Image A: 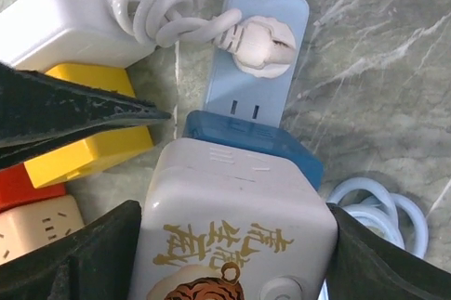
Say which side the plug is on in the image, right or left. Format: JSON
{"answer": "left"}
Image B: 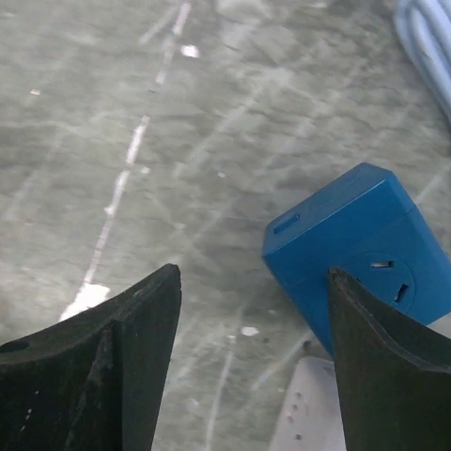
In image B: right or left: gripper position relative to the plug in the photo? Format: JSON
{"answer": "left"}
